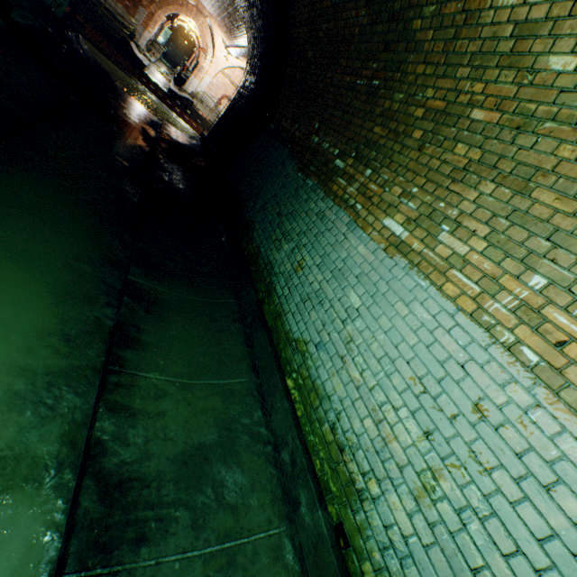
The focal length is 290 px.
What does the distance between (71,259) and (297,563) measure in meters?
3.32

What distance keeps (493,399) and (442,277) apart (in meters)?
0.93

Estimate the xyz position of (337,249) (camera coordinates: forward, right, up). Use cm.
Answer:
(328, 56, 45)

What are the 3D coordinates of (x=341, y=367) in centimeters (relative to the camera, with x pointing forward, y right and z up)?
(258, 47, -70)

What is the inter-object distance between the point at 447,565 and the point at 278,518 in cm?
108

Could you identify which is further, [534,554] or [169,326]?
[169,326]

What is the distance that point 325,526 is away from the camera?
6.55 feet

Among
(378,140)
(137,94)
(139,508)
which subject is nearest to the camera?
(139,508)

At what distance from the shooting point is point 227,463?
7.48 feet

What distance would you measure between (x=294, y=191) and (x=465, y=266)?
9.85 feet

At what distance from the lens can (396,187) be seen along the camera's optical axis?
3008 millimetres

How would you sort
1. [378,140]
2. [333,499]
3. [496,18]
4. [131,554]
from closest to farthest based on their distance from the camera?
[131,554]
[333,499]
[496,18]
[378,140]

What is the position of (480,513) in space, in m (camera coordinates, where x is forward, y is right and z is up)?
(1.57, 1.05, -1.23)

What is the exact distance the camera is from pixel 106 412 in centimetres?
207

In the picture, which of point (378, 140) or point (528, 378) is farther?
point (378, 140)

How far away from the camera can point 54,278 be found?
2.69 m

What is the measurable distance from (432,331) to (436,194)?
4.19 feet

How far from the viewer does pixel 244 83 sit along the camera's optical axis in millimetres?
10344

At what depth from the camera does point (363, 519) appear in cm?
194

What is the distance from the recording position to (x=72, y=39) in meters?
7.93

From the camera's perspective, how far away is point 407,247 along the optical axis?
2623 mm

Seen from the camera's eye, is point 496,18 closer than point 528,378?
No

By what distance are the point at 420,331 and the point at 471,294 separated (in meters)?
0.44
